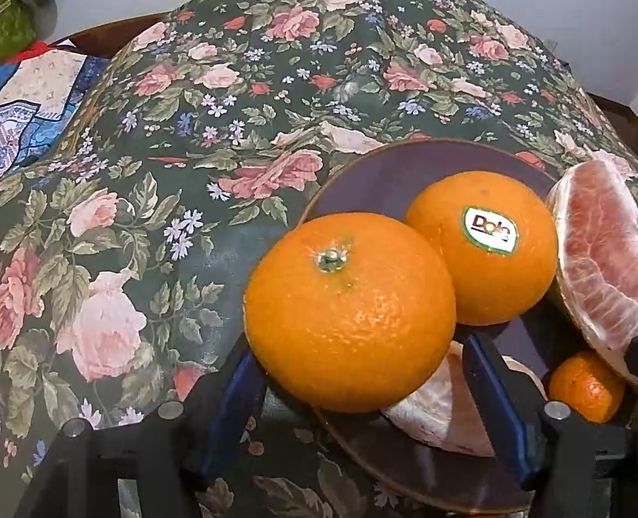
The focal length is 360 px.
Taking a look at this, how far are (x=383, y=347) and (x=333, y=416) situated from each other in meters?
0.049

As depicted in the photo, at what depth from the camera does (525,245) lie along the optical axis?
0.111 meters

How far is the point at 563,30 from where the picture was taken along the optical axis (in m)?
1.106

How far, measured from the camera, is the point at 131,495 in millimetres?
101

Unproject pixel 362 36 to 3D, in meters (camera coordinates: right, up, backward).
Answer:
(0.041, 0.240, -0.333)

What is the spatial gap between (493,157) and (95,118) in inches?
14.49

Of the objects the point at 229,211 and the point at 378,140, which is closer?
the point at 229,211

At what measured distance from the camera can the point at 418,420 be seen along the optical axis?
0.373 feet

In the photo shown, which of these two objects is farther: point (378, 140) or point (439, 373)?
point (378, 140)

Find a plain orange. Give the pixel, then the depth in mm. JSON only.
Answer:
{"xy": [348, 311], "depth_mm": 86}

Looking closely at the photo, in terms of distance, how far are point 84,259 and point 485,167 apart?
0.721 feet

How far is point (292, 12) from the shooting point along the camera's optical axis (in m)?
0.358

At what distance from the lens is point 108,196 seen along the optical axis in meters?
0.173

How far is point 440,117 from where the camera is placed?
11.15 inches

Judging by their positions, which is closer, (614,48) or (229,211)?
(229,211)

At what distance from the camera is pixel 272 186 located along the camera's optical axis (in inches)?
7.41

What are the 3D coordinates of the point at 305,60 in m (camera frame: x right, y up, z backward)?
(-0.019, 0.200, -0.326)
